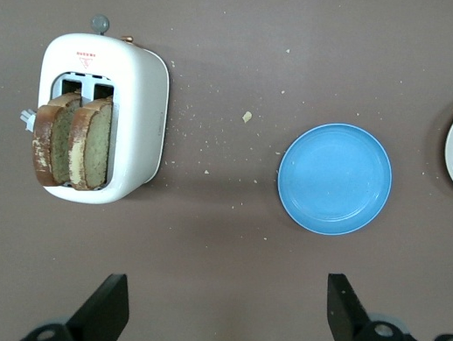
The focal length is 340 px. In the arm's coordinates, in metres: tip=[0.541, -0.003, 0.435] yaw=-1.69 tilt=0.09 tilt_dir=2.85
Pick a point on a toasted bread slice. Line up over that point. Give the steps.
Toasted bread slice: at (88, 136)
Spot straight below the gripper: (248, 144)
Error right in the image ≈ -0.174 m
Error up in the image ≈ 0.046 m
Image right, in the arm's axes = (cos(yaw), sin(yaw)) = (cos(-1.69), sin(-1.69)) = (-0.119, -0.993)
Image up, in the arm's axes = (-sin(yaw), cos(yaw)) = (0.993, -0.119)
Move = error right × image right + error up × image up = -0.174 × (-0.119, -0.993) + 0.046 × (0.993, -0.119) = (0.066, 0.167) m
Goal = tip + move = (0.541, -0.003) + (0.066, 0.167) = (0.607, 0.164) m
Distance to move = √(0.066² + 0.167²) = 0.180 m
Lined up before moving (within 0.02 m)? 0.180 ≥ 0.02, so no
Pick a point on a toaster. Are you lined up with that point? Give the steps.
Toaster: at (99, 65)
Spot straight below the gripper: (248, 144)
Error right in the image ≈ -0.183 m
Error up in the image ≈ 0.128 m
Image right, in the arm's axes = (cos(yaw), sin(yaw)) = (cos(-1.69), sin(-1.69)) = (-0.119, -0.993)
Image up, in the arm's axes = (-sin(yaw), cos(yaw)) = (0.993, -0.119)
Move = error right × image right + error up × image up = -0.183 × (-0.119, -0.993) + 0.128 × (0.993, -0.119) = (0.149, 0.166) m
Goal = tip + move = (0.541, -0.003) + (0.149, 0.166) = (0.690, 0.163) m
Distance to move = √(0.149² + 0.166²) = 0.223 m
Lined up (within 0.02 m)? 0.223 ≥ 0.02, so no
